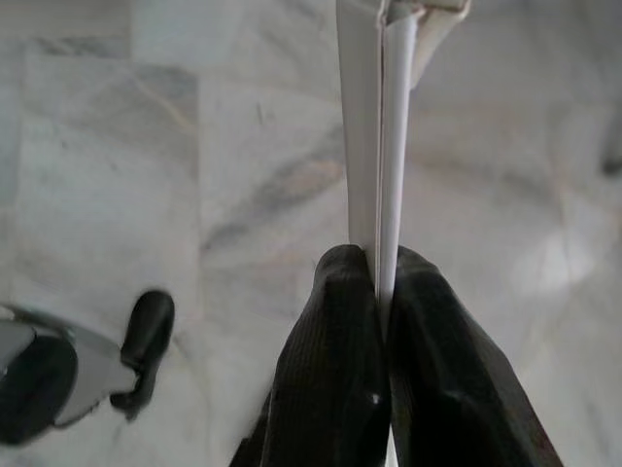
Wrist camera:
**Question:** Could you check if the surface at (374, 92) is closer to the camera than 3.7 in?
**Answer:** Yes

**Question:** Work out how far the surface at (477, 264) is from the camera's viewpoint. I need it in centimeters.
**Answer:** Approx. 70.8 cm

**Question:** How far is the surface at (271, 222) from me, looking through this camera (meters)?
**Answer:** Approx. 0.702 m

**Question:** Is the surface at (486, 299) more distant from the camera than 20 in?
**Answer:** Yes

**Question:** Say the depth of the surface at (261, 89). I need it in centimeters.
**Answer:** Approx. 73.5 cm

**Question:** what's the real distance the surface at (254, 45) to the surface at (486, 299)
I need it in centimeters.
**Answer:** Approx. 64.0 cm

